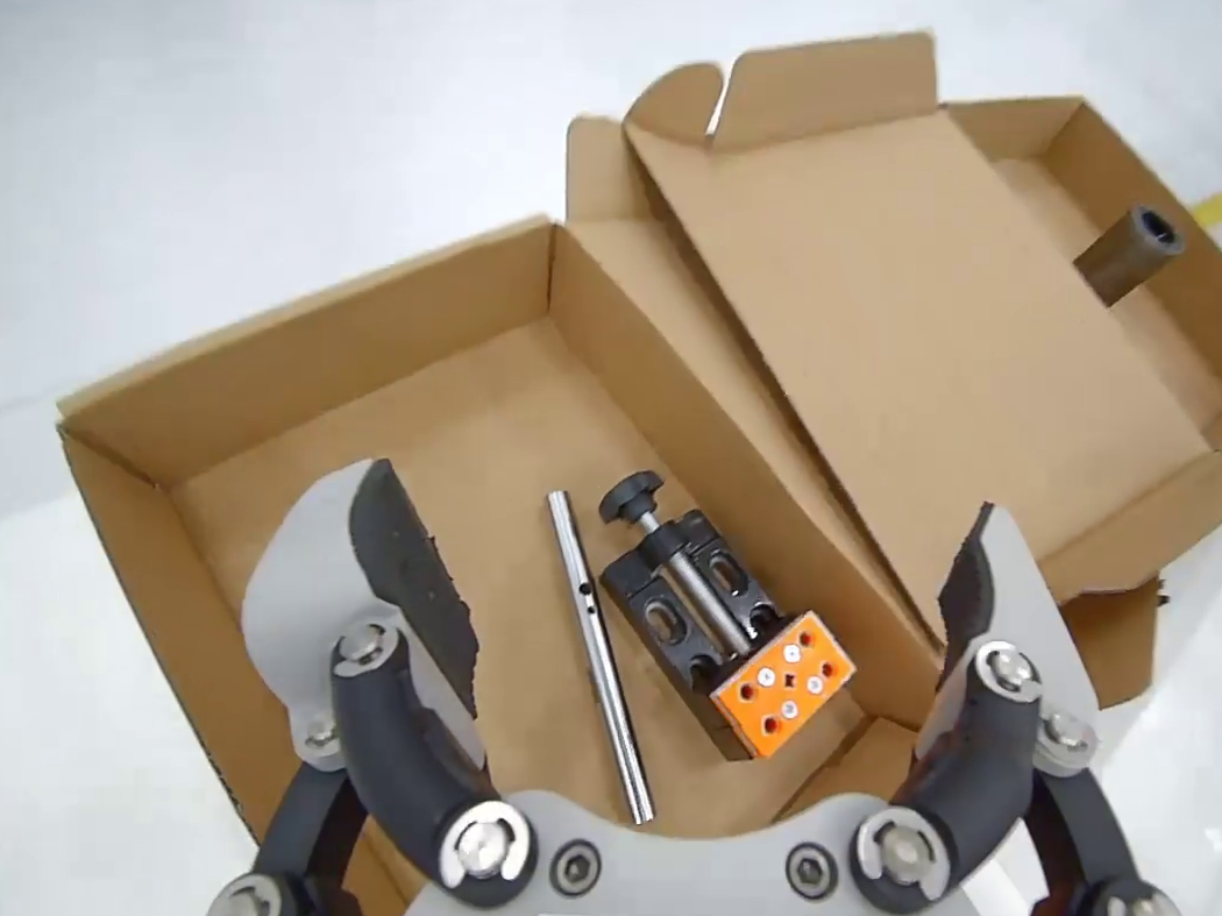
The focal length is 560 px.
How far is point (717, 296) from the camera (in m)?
0.279
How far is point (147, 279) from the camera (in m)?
0.931
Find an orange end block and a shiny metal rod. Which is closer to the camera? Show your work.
Orange end block: pixel (801, 667), depth ≈ 22.9 cm
Shiny metal rod: pixel (584, 595), depth ≈ 25.9 cm
Depths: 22.9 < 25.9
Answer: orange end block
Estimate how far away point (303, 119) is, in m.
1.133
